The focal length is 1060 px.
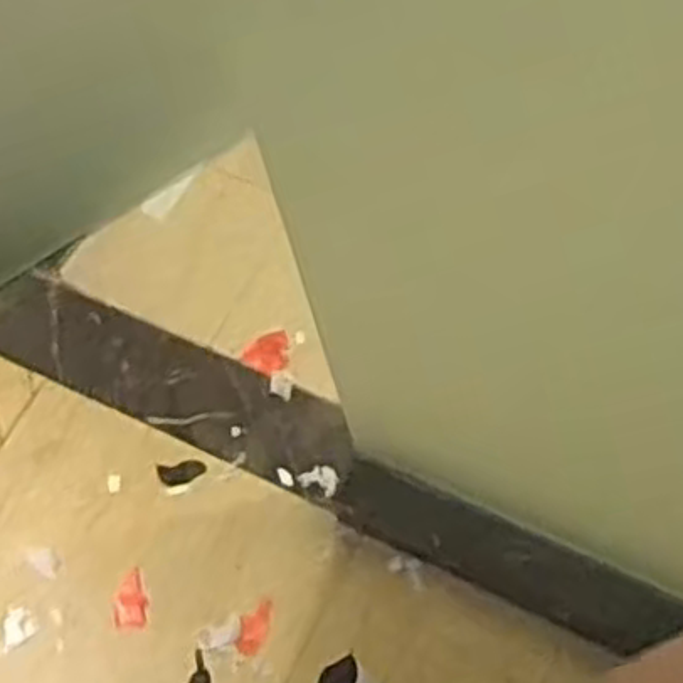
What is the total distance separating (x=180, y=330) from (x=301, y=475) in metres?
0.335

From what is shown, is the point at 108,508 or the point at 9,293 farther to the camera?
the point at 9,293

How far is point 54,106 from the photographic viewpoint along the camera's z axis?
1.678 meters

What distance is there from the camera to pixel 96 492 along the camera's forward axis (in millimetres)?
1551

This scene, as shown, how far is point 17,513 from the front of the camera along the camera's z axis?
154.1 cm

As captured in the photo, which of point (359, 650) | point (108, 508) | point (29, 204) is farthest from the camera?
point (29, 204)

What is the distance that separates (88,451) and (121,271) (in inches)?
12.32

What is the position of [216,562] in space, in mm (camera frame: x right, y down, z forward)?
(-172, 307, 1476)

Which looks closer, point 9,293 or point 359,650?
point 359,650

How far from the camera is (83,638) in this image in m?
1.447

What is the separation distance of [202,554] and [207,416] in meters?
0.215

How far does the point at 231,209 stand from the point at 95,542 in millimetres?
573

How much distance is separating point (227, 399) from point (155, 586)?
0.963ft

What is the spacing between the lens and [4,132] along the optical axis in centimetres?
164.0

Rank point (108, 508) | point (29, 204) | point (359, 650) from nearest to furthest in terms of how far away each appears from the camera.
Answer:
point (359, 650) < point (108, 508) < point (29, 204)

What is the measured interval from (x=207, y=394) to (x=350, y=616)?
0.413 meters

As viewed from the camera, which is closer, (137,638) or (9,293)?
(137,638)

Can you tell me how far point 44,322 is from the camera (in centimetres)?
170.1

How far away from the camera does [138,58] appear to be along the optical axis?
1.720 m

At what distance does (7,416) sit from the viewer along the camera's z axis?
1.612 m

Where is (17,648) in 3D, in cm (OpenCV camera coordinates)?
(-43.5, 41.4, 145.0)

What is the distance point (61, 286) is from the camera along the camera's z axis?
1.722 metres

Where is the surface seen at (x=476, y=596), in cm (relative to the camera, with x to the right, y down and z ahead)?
(18.0, 33.8, 139.3)
